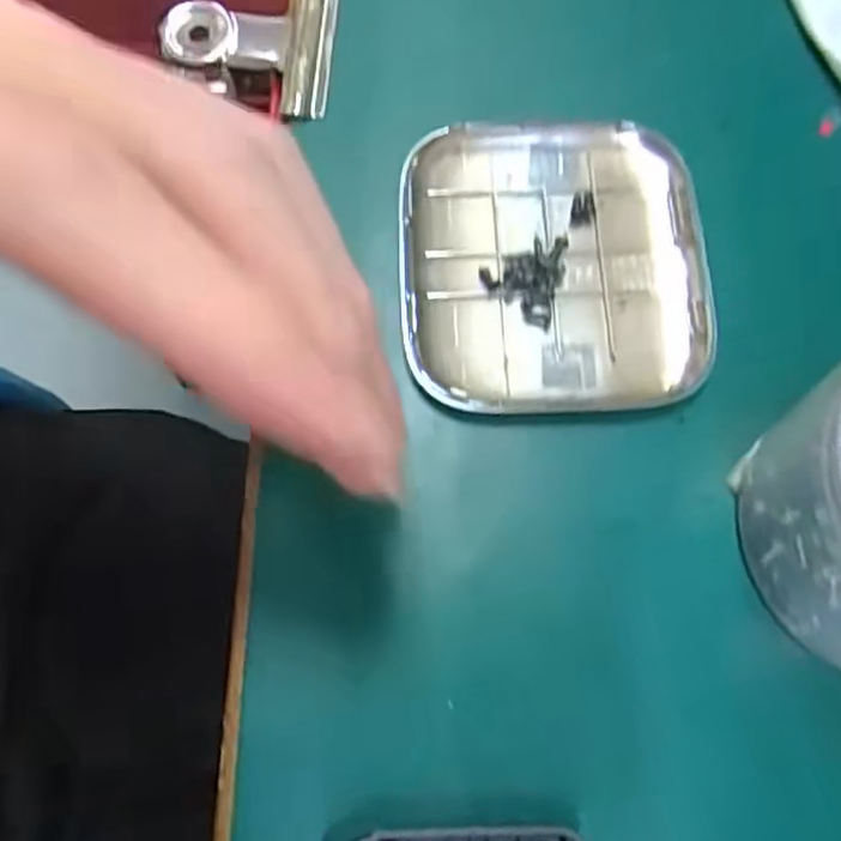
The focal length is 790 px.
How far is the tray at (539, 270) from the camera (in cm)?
18.3
